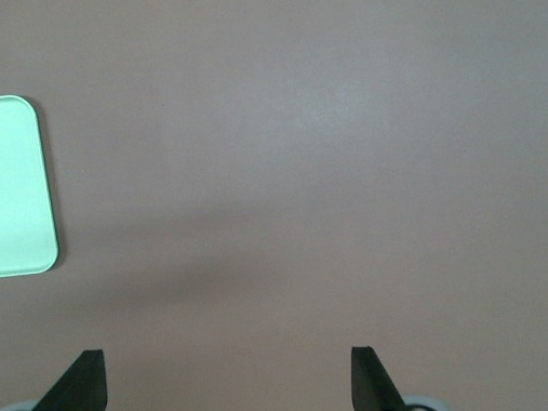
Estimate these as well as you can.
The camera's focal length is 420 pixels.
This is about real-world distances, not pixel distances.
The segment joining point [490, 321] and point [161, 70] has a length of 63.3 cm.
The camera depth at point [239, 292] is 64.5 cm.
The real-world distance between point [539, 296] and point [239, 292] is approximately 47.0 cm.
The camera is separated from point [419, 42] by 60.8 cm.
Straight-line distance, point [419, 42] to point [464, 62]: 7.1 cm.
